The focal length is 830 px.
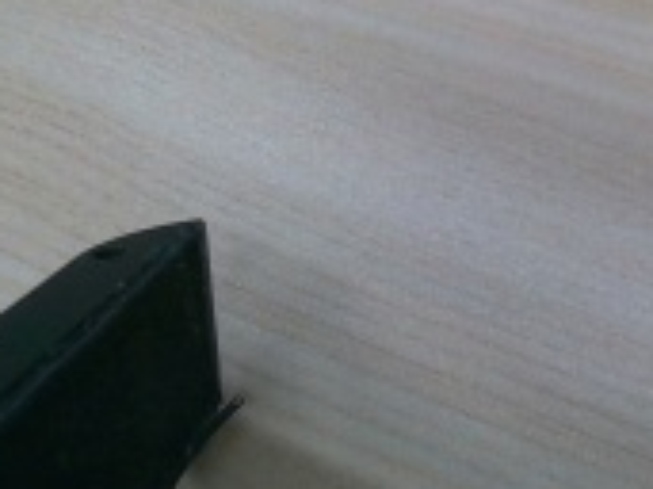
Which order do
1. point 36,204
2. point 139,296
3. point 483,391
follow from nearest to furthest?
point 139,296
point 483,391
point 36,204

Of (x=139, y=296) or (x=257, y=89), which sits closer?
(x=139, y=296)

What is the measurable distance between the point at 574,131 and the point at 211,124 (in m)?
0.051

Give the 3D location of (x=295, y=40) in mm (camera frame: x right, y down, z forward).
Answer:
(-4, -30, 125)

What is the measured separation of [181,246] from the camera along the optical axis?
3.19 inches

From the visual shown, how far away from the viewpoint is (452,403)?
0.323 feet

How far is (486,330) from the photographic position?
10.1 centimetres

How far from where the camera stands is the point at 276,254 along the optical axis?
11.1 cm

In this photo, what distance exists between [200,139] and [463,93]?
0.121 ft

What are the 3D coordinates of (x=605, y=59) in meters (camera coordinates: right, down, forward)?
(0.040, -0.027, 0.114)

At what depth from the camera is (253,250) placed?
112 mm

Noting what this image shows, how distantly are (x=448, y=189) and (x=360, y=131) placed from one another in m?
0.015

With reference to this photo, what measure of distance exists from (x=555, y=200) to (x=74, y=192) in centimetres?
6.4

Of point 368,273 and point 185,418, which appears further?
point 368,273

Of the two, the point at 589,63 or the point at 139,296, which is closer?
the point at 139,296

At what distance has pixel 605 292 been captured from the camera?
100 millimetres

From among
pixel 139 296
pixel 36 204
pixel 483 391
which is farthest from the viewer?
pixel 36 204

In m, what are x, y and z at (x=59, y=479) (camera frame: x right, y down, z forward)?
(-0.019, 0.017, 0.067)

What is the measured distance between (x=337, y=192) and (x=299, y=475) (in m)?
0.036

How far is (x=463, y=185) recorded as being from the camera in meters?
0.110

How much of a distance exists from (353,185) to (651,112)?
43 millimetres

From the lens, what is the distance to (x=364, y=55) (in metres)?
0.122

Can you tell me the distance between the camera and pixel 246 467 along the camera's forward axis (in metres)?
0.100
